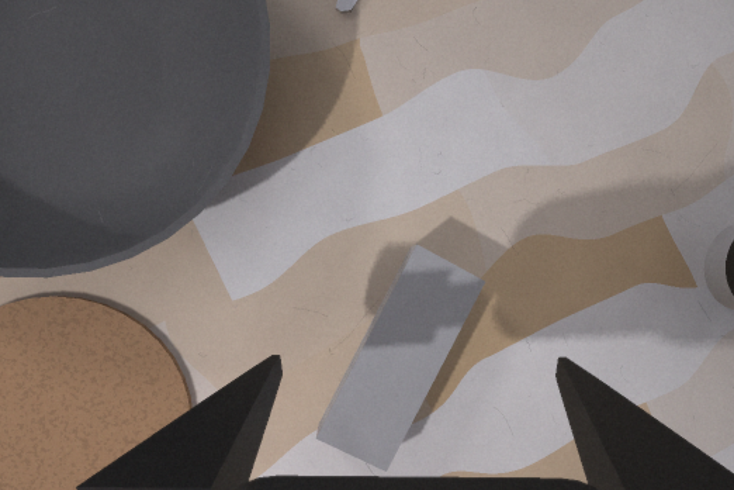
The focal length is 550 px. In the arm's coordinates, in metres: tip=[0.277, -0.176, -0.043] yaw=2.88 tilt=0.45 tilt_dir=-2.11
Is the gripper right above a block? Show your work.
Block: at (400, 358)
Going straight down, the gripper lands at: (409, 353)
Gap right in the image ~ -0.004 m
Gap up in the image ~ -0.002 m
Image right, in the arm's axes = (cos(yaw), sin(yaw)) = (cos(2.88), sin(2.88)) = (-0.966, 0.259)
Image up, in the arm's axes = (-sin(yaw), cos(yaw)) = (-0.259, -0.966)
Move = gap right * image right + gap up * image up = -0.004 * (-0.966, 0.259) + (-0.002) * (-0.259, -0.966) = (0.004, 0.001) m
Goal = tip + move = (0.277, -0.176) + (0.004, 0.001) = (0.281, -0.175) m
Length of the move = sqrt(0.004**2 + 0.001**2) = 0.004 m
Lined up (within 0.02 m)? 0.004 < 0.02, so yes
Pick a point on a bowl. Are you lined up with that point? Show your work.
Bowl: at (37, 113)
Going straight down, the gripper lands at: (409, 353)
Gap right in the image ~ -0.145 m
Gap up in the image ~ 0.093 m
Image right, in the arm's axes = (cos(yaw), sin(yaw)) = (cos(2.88), sin(2.88)) = (-0.966, 0.259)
Image up, in the arm's axes = (-sin(yaw), cos(yaw)) = (-0.259, -0.966)
Move = gap right * image right + gap up * image up = -0.145 * (-0.966, 0.259) + 0.093 * (-0.259, -0.966) = (0.116, -0.127) m
Goal = tip + move = (0.277, -0.176) + (0.116, -0.127) = (0.393, -0.303) m
Length of the move = sqrt(0.116**2 + (-0.127)**2) = 0.172 m
Lined up (within 0.02 m)? 0.172 >= 0.02, so no
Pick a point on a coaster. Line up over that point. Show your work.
Coaster: at (42, 411)
Going straight down, the gripper lands at: (409, 353)
Gap right in the image ~ -0.148 m
Gap up in the image ~ -0.025 m
Image right, in the arm's axes = (cos(yaw), sin(yaw)) = (cos(2.88), sin(2.88)) = (-0.966, 0.259)
Image up, in the arm's axes = (-sin(yaw), cos(yaw)) = (-0.259, -0.966)
Move = gap right * image right + gap up * image up = -0.148 * (-0.966, 0.259) + (-0.025) * (-0.259, -0.966) = (0.149, -0.014) m
Goal = tip + move = (0.277, -0.176) + (0.149, -0.014) = (0.426, -0.190) m
Length of the move = sqrt(0.149**2 + (-0.014)**2) = 0.150 m
Lined up before moving (within 0.02 m)? 0.150 >= 0.02, so no
